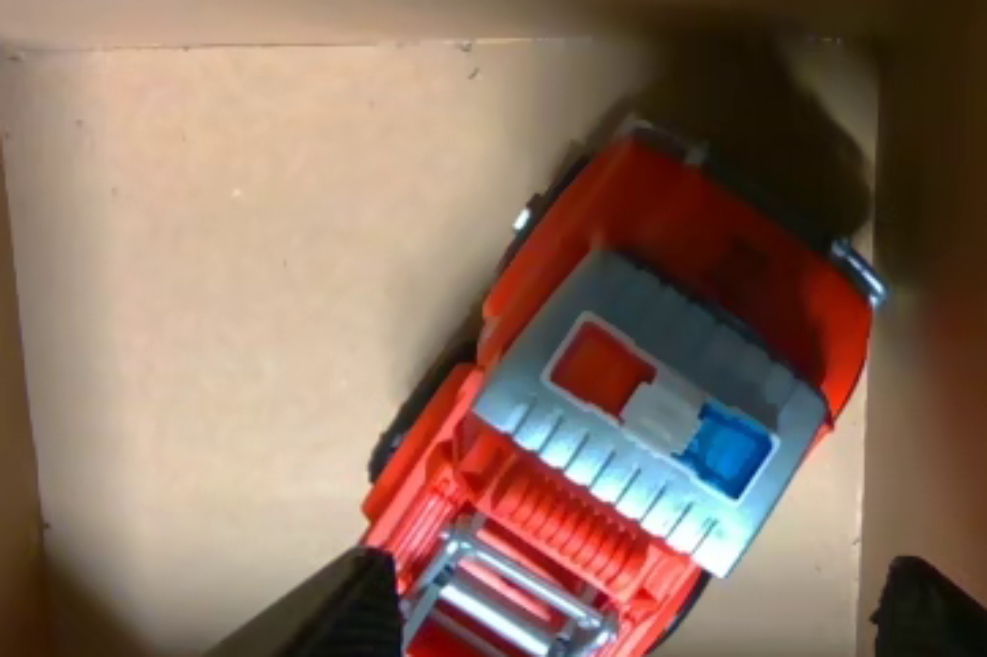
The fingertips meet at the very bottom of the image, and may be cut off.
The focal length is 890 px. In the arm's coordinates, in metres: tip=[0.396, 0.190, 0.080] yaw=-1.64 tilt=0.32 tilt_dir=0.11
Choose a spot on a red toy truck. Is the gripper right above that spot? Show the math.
Red toy truck: at (595, 442)
Where the gripper would land: (636, 551)
Gap right in the picture ~ -0.005 m
Gap up in the picture ~ 0.015 m
Picture right, in the arm's axes = (cos(yaw), sin(yaw)) = (cos(-1.64), sin(-1.64)) = (-0.069, -0.998)
Picture up, in the arm's axes = (-sin(yaw), cos(yaw)) = (0.998, -0.069)
Move = gap right * picture right + gap up * picture up = -0.005 * (-0.069, -0.998) + 0.015 * (0.998, -0.069) = (0.015, 0.004) m
Target = tip + move = (0.396, 0.190) + (0.015, 0.004) = (0.411, 0.194) m
Distance to move = sqrt(0.015**2 + 0.004**2) = 0.016 m
Lined up (within 0.02 m)? 0.016 < 0.02, so yes
